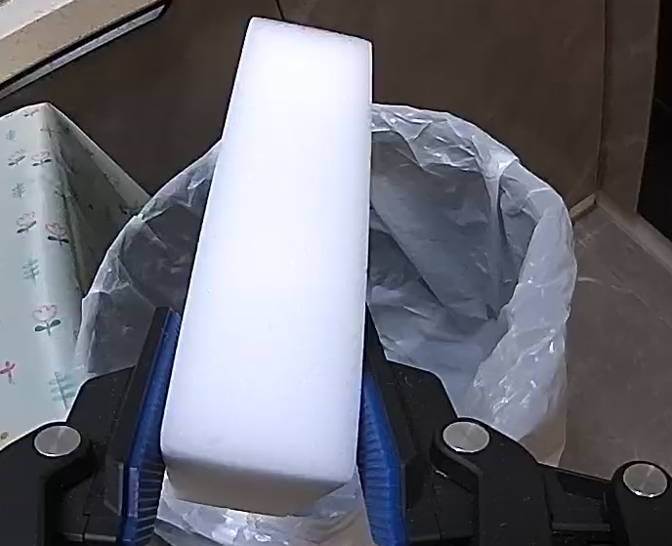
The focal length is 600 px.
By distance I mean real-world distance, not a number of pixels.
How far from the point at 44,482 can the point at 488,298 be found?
0.374 meters

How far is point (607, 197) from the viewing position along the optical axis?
111.4cm

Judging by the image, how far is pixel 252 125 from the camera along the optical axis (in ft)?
0.369

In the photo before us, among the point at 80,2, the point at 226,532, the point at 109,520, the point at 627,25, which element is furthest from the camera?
the point at 627,25

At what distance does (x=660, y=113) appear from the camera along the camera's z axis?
853 mm

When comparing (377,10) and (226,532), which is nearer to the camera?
(226,532)

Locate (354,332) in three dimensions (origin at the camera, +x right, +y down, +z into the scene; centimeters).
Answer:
(0.3, 1.0, 10.0)

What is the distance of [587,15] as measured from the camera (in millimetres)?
799

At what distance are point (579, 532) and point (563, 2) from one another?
2.807 feet

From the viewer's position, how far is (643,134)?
0.920 m

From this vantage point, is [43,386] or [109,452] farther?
[43,386]

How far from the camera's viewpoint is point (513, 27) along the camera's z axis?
2.461ft

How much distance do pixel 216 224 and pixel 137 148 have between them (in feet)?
1.852

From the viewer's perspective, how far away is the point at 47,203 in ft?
1.273

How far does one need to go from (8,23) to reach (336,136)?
0.523 m

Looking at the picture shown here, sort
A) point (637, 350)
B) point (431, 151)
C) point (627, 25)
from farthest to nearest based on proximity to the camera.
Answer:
point (637, 350), point (627, 25), point (431, 151)

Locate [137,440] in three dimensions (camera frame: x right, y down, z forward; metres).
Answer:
(-0.027, 0.024, 0.080)

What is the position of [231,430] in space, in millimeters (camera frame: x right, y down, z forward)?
(-15, 24, 88)

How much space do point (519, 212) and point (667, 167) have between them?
78.4 cm

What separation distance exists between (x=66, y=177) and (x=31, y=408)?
0.216 meters

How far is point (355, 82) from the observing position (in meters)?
0.124

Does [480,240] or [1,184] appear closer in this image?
[480,240]

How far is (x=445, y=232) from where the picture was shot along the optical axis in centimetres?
39.1
